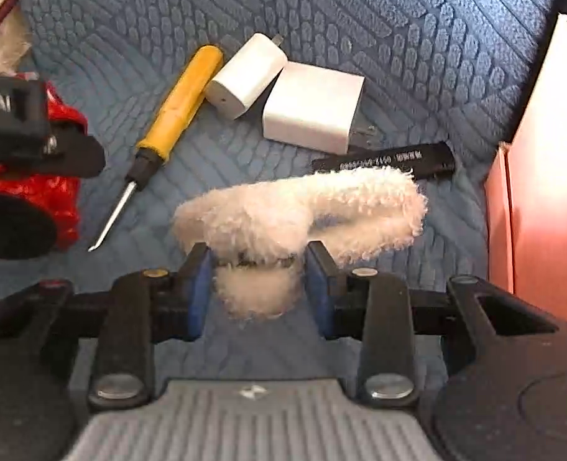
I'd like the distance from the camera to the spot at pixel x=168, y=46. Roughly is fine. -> 0.30m
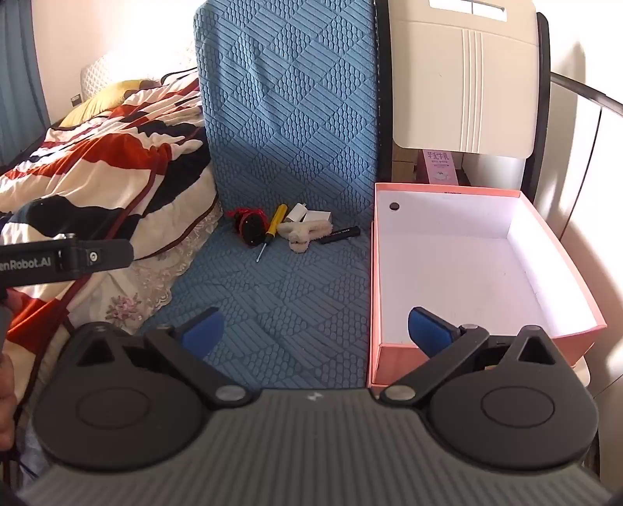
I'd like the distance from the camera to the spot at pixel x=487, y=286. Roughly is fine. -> 0.42m
